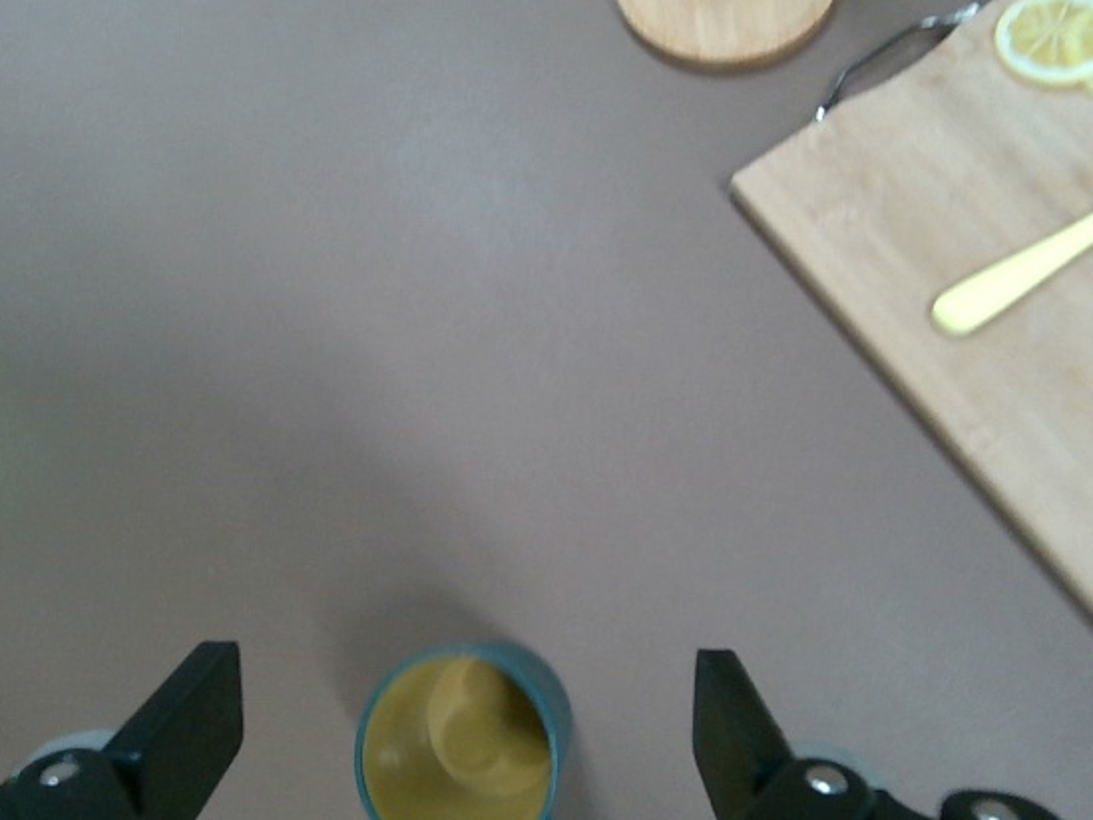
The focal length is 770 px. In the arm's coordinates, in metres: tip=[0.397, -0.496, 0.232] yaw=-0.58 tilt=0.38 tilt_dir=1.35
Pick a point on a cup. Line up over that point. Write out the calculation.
Cup: pixel (464, 729)
Where the gripper would land: (568, 642)
Gap right in the image ≈ -0.054 m
Gap up in the image ≈ -0.041 m
Image right, in the arm's axes = (cos(yaw), sin(yaw)) = (cos(-0.58), sin(-0.58)) = (0.836, -0.548)
Image up, in the arm's axes = (-sin(yaw), cos(yaw)) = (0.548, 0.836)
Move = gap right × image right + gap up × image up = -0.054 × (0.836, -0.548) + (-0.041) × (0.548, 0.836) = (-0.068, -0.005) m
Target = tip + move = (0.397, -0.496) + (-0.068, -0.005) = (0.329, -0.501) m
Length of the move = √((-0.068)² + (-0.005)²) = 0.068 m
Lined up to begin with (within 0.02 m)? 0.068 ≥ 0.02, so no
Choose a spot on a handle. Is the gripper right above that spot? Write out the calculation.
Handle: pixel (978, 299)
Where the gripper would land: (568, 642)
Gap right in the image ≈ 0.216 m
Gap up in the image ≈ 0.162 m
Image right, in the arm's axes = (cos(yaw), sin(yaw)) = (cos(-0.58), sin(-0.58)) = (0.836, -0.548)
Image up, in the arm's axes = (-sin(yaw), cos(yaw)) = (0.548, 0.836)
Move = gap right × image right + gap up × image up = 0.216 × (0.836, -0.548) + 0.162 × (0.548, 0.836) = (0.269, 0.017) m
Target = tip + move = (0.397, -0.496) + (0.269, 0.017) = (0.666, -0.479) m
Length of the move = √(0.269² + 0.017²) = 0.270 m
Lined up (within 0.02 m)? 0.270 ≥ 0.02, so no
